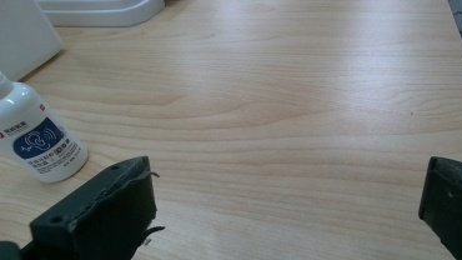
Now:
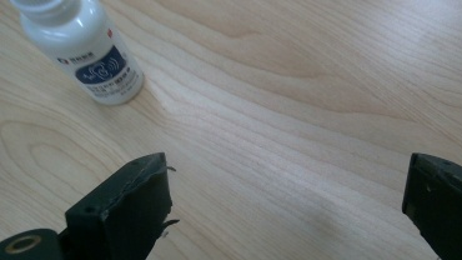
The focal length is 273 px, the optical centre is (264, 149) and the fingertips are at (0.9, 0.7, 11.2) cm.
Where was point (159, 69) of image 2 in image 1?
[102, 143]
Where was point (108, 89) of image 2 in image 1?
[49, 161]
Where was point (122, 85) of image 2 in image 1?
[64, 156]
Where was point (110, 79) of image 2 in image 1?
[49, 149]
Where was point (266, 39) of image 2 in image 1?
[192, 97]
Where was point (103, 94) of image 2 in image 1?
[45, 167]
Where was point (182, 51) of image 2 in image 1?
[122, 126]
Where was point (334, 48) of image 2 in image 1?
[250, 86]
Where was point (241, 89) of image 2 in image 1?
[176, 135]
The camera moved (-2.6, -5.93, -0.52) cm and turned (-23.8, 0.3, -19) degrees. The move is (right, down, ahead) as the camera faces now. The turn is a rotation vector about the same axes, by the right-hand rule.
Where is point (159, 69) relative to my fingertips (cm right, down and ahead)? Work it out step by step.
Match in image 1: (102, 143)
Lens distortion: small
Corrected for the turn = (102, 143) rotated by (23.8, -0.3, 19) degrees = (108, -41)
Parallax in y = -41 - 69 = -110 px
Pixels from centre = -41 - 149 = -190 px
Depth = (focal length * move down - pixels from centre * move ahead) / parallax = (273 * (-5.93) - (-190) * (-0.52)) / (-110) = (-1618.89 - 98.8) / (-110) = -1717.69 / (-110) = 15.6 cm
Right of the camera = (x - centre x) * depth / focal length = (159 - 264) * 15.6 / 273 = -6.0 cm
Down from the camera = (y - centre y) * depth / focal length = (69 - 149) * 15.6 / 273 = -4.6 cm
From the fingertips = (right, down, depth) - fingertips = (-6.0, -4.6, 15.6) - (0.9, 0.7, 11.2) = (-6.9, -5.3, 4.4) cm
Between the fingers? no
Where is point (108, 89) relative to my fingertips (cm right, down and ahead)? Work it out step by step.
Match in image 1: (49, 161)
Lens distortion: small
Corrected for the turn = (49, 161) rotated by (23.8, -0.3, 19) degrees = (47, -40)
Parallax in y = -40 - 89 = -129 px
Pixels from centre = -40 - 149 = -189 px
Depth = (focal length * move down - pixels from centre * move ahead) / parallax = (273 * (-5.93) - (-189) * (-0.52)) / (-129) = (-1618.89 - 98.28) / (-129) = -1717.17 / (-129) = 13.3 cm
Right of the camera = (x - centre x) * depth / focal length = (108 - 264) * 13.3 / 273 = -7.6 cm
Down from the camera = (y - centre y) * depth / focal length = (89 - 149) * 13.3 / 273 = -2.9 cm
From the fingertips = (right, down, depth) - fingertips = (-7.6, -2.9, 13.3) - (0.9, 0.7, 11.2) = (-8.5, -3.6, 2.1) cm
Between the fingers? no
